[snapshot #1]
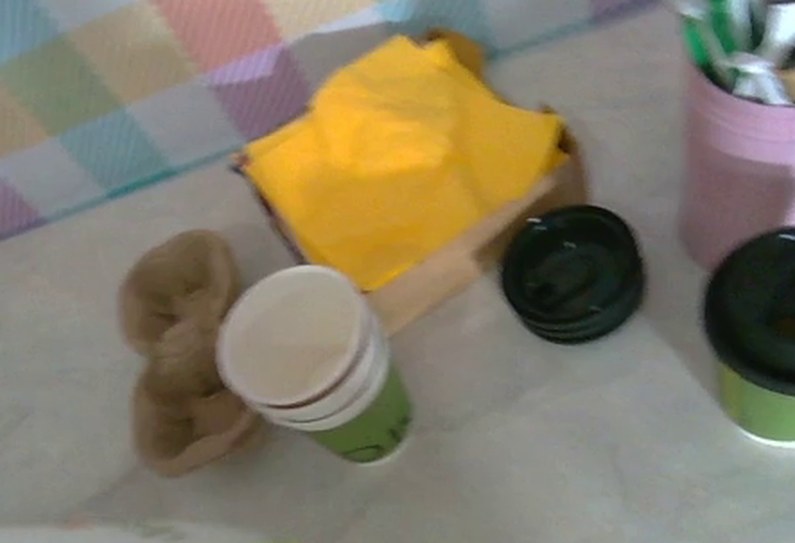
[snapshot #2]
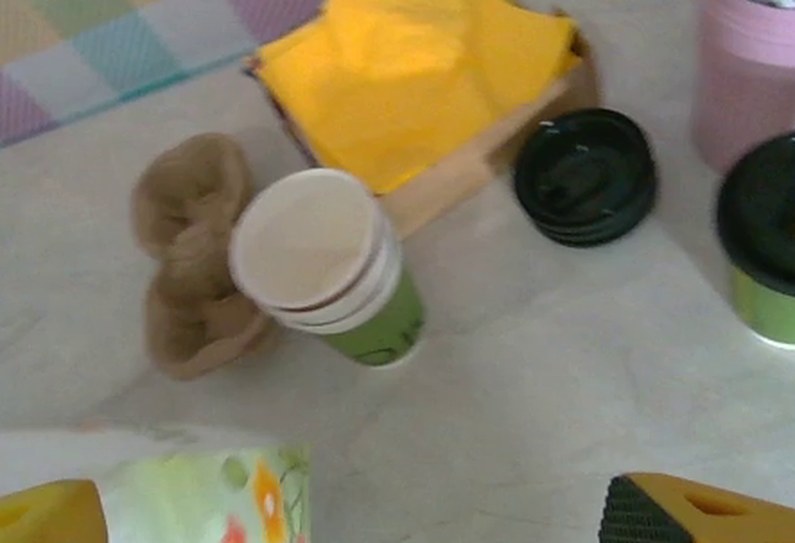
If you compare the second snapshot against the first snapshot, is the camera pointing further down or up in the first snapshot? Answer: up
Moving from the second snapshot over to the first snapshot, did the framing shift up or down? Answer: up
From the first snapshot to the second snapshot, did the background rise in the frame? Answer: yes
